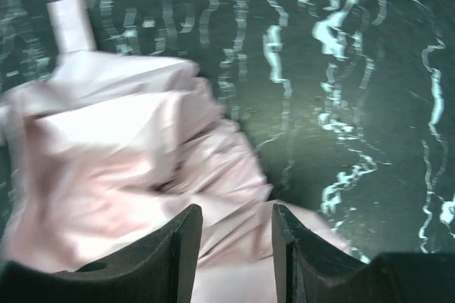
Prompt: How distant is the pink strap from the gripper fingertips (centimetres)?
Response: about 28.8 centimeters

Prompt: left shift needed to align gripper with the pink fabric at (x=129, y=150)?
Response: yes

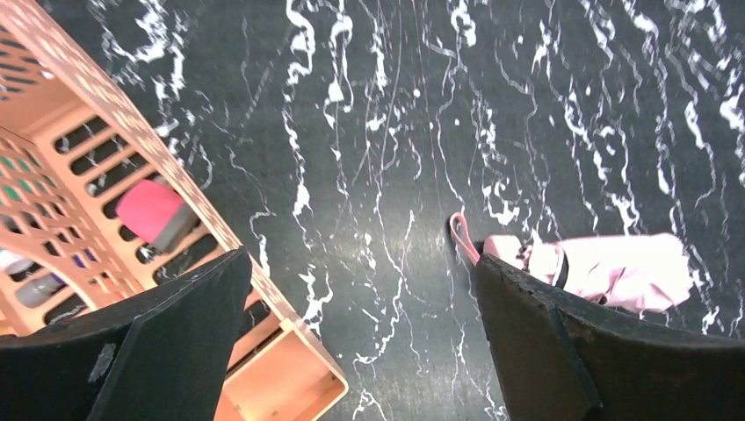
Prompt: How distant is the pink strap from the gripper fingertips (centimetres)?
Response: about 22.1 centimeters

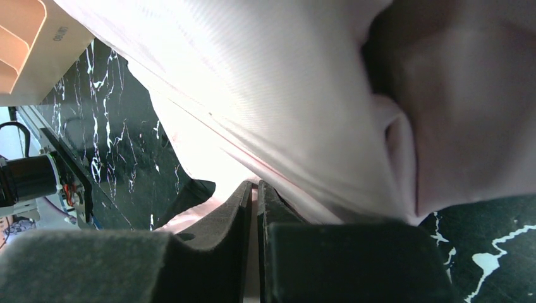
Prompt: How distant is the peach plastic organiser at (x=45, y=40) from the gripper fingertips (centimetres)?
Response: about 25.0 centimeters

